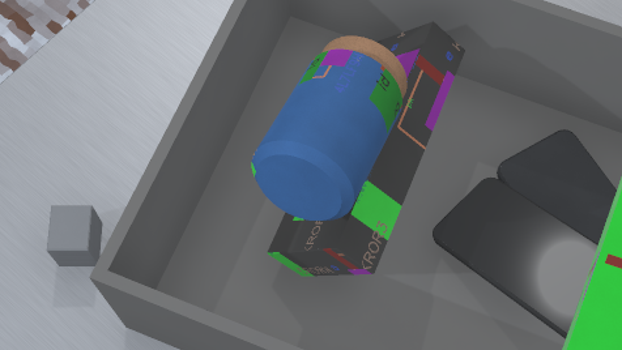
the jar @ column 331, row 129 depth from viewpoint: 568 mm
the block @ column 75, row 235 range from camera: 676 mm
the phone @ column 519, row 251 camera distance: 671 mm
